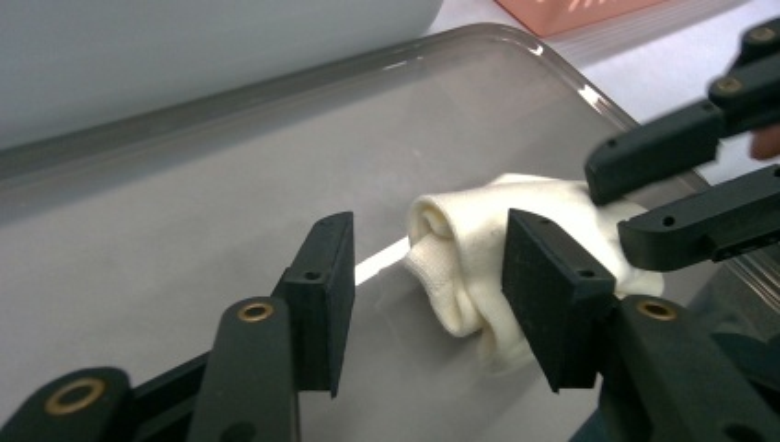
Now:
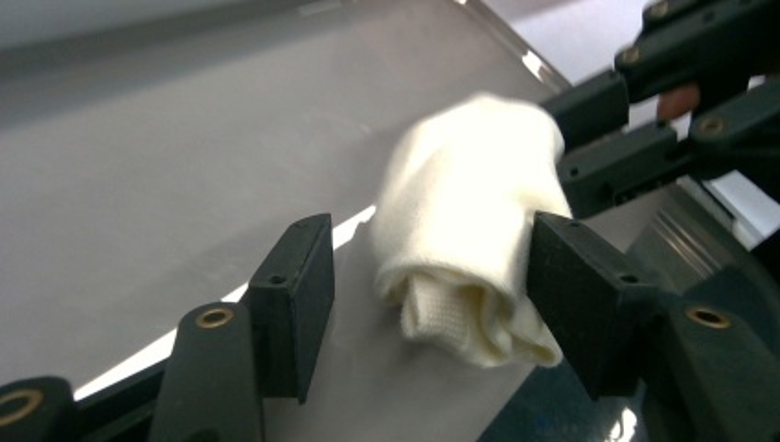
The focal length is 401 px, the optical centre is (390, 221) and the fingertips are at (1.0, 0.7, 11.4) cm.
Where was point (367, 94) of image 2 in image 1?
[443, 134]
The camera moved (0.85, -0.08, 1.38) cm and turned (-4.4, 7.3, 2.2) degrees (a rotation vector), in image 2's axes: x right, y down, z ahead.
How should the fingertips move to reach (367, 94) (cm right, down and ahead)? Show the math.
In image 1: (443, 134)
Lens distortion: small
Corrected for the turn = (443, 134) rotated by (4.4, -7.3, -2.2) degrees = (388, 101)
Shift in x = 388 − 367 = 21 px
Pixels from centre = 388 − 390 = -2 px
Depth = (focal length × move right − pixels from centre × move ahead) / shift = (401 × 0.85 − (-2) × 1.38) / 21 = (340.85 − (-2.76)) / 21 = 343.61 / 21 = 16.4 cm
Right of the camera = (x − centre x) × depth / focal length = (367 − 390) × 16.4 / 401 = -0.9 cm
Down from the camera = (y − centre y) × depth / focal length = (94 − 221) × 16.4 / 401 = -5.2 cm
Offset = (right, down, depth) − fingertips = (-0.9, -5.2, 16.4) − (1.0, 0.7, 11.4) = (-1.9, -5.9, 5.0) cm
Between the fingers? no
